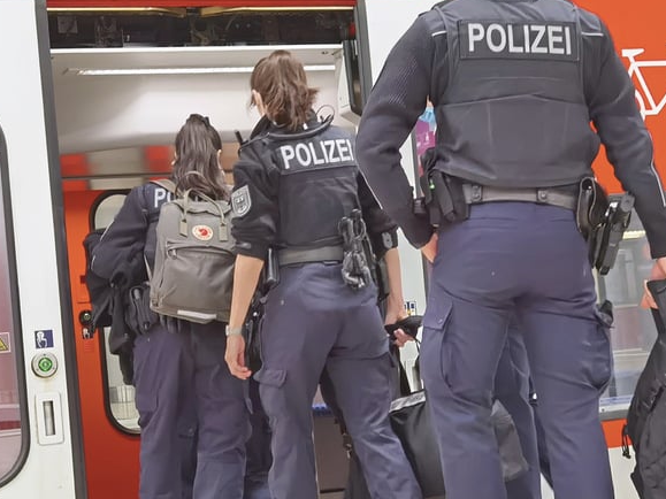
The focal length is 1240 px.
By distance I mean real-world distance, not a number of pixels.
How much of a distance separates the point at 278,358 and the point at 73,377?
0.80 metres

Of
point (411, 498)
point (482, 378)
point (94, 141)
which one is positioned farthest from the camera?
point (94, 141)

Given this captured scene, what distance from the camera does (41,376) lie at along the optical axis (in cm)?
405

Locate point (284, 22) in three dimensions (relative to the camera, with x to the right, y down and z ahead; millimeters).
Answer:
(-220, -1034, 5663)

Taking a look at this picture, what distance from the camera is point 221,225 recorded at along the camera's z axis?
4188 mm

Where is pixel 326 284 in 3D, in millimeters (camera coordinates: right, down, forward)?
(-21, 105, 3743)

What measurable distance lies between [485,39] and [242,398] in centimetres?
185

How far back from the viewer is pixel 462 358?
114 inches

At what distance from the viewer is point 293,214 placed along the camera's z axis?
378cm

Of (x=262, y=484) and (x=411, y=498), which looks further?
(x=262, y=484)

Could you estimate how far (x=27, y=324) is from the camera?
159 inches

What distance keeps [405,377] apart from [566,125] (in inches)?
66.9

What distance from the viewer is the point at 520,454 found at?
350 centimetres

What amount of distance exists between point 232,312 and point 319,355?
1.05 feet

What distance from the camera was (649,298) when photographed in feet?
9.94

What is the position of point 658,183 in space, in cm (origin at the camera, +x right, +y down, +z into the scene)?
(77, -16, 302)

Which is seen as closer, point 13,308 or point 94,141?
point 13,308

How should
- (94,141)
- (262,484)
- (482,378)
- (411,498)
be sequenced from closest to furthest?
1. (482,378)
2. (411,498)
3. (262,484)
4. (94,141)

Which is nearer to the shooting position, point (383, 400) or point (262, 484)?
point (383, 400)

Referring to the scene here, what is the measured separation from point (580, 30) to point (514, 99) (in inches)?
9.9

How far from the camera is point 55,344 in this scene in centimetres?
408

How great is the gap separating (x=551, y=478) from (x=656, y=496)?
0.24m

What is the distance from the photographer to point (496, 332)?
2905 mm
